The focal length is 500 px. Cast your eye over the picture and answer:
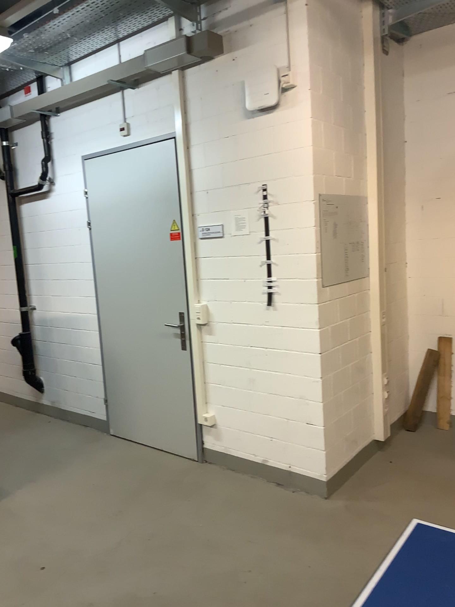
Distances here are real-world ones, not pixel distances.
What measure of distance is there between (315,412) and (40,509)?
1789 millimetres

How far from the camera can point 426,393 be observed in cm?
407

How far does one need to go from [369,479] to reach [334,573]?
979 millimetres

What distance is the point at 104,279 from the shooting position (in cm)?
412

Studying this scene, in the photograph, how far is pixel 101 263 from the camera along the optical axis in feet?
13.5

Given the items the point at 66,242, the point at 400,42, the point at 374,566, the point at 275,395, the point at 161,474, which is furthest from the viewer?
the point at 66,242

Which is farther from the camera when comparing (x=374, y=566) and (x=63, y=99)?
(x=63, y=99)

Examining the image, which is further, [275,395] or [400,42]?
[400,42]

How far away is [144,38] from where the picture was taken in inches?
136

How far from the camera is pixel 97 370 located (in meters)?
4.36

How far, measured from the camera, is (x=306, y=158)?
2.84 meters

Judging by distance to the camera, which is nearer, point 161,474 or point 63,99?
point 161,474

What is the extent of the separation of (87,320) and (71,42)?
213 centimetres

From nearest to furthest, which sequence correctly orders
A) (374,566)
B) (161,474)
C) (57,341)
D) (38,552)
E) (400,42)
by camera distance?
(374,566) → (38,552) → (161,474) → (400,42) → (57,341)

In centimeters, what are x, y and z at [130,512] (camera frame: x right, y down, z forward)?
(-57, 129, 301)

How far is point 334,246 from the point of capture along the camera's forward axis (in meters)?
3.12

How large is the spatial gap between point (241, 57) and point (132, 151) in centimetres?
111

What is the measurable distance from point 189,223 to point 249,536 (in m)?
1.98

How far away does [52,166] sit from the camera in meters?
4.44

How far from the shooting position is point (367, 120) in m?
3.25

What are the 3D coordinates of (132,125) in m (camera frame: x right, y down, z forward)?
(-0.69, -1.26, 3.71)

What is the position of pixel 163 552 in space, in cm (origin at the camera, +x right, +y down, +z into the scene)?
(-32, 132, 260)

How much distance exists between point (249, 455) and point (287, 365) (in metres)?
0.75
